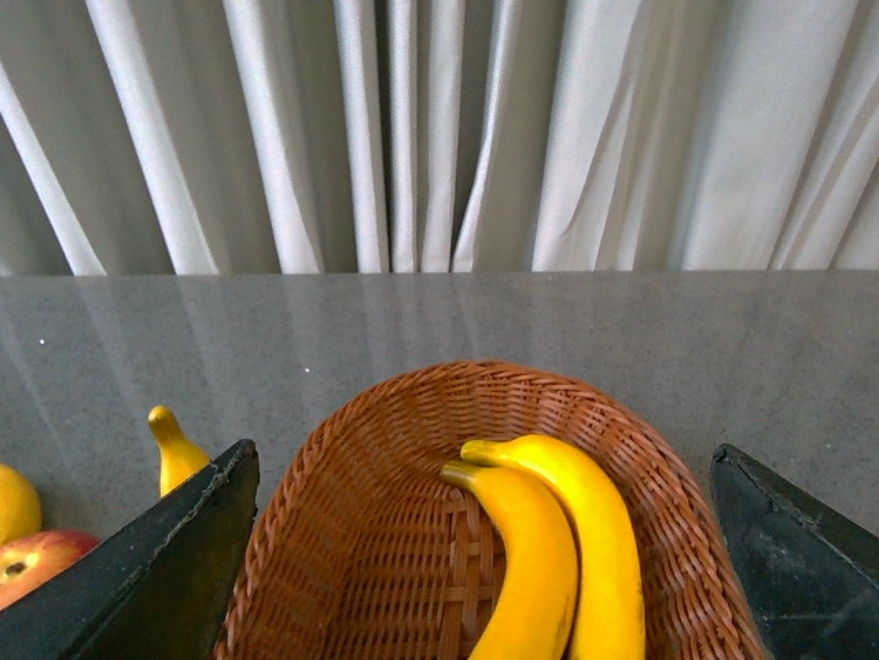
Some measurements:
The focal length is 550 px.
Right now, the banana at (532, 618) is 19.5 cm from the gripper tips.
The forward distance from the fingertips along the gripper's pointing direction to the apple at (32, 560) is 10.6 cm.
The forward offset of the wicker basket at (374, 560) from the gripper's fingertips along the approach axis is 14.4 cm.
Lining up the fingers on the wicker basket at (374, 560) means moving them 4.8 cm left and 21.6 cm down.
Relative to the jaws, the side-to-side position of the apple at (32, 560) is 21.7 cm left.
In the wrist camera image, the vertical offset of the apple at (32, 560) from the gripper's pointing line is 16.9 cm down.
